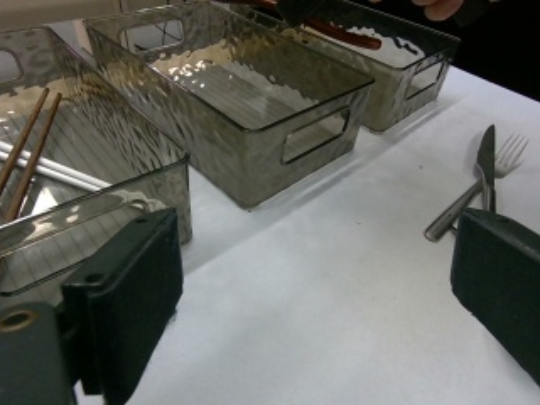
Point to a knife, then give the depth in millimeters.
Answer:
[485,166], 357 millimeters

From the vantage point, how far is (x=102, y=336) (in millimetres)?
63

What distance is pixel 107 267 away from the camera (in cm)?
6.8

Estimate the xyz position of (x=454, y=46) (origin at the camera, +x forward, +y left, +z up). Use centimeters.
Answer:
(42.6, -22.2, 18.7)

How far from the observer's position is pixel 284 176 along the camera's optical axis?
0.307 metres

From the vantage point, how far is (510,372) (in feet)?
0.712

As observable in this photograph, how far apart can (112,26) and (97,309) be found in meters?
0.416

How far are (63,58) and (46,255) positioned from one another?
205 millimetres

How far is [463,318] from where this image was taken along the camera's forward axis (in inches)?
9.55

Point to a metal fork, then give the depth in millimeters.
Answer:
(469, 191), 335 millimeters

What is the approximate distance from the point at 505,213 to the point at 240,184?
242 mm

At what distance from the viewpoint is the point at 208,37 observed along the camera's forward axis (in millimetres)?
478

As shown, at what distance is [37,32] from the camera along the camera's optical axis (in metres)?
0.353

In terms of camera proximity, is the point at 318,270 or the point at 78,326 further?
the point at 318,270

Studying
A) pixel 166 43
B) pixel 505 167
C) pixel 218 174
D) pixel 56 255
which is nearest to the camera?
pixel 56 255

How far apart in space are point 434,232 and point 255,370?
7.21 inches

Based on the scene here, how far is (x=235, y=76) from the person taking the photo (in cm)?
47.2

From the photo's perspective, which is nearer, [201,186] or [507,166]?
[201,186]

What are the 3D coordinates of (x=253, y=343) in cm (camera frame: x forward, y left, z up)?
(22.2, 0.9, -8.5)
